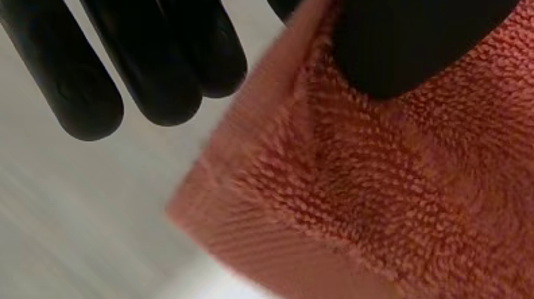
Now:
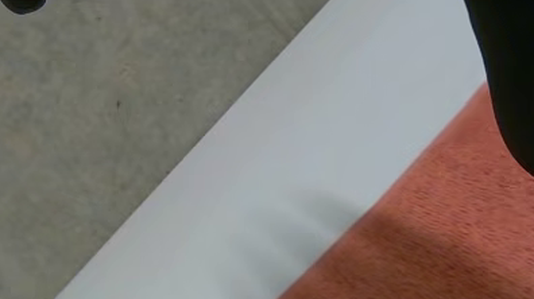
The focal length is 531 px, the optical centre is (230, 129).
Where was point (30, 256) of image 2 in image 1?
[144, 240]
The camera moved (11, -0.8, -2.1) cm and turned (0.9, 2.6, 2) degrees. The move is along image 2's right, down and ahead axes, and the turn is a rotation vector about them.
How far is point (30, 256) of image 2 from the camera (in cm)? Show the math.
In image 1: (144, 240)
Lens distortion: small
Corrected for the turn = (144, 240) rotated by (-0.9, -2.6, -2) degrees = (123, 253)
Disparity in x = 123 - 30 = 93 px
Pixels from centre = 123 - 230 = -107 px
Depth = (focal length × move right - pixels from centre × move ahead) / disparity = (531 × 11 - (-107) × (-2.1)) / 93 = (5841 - 224.7) / 93 = 5616.3 / 93 = 60.4 cm
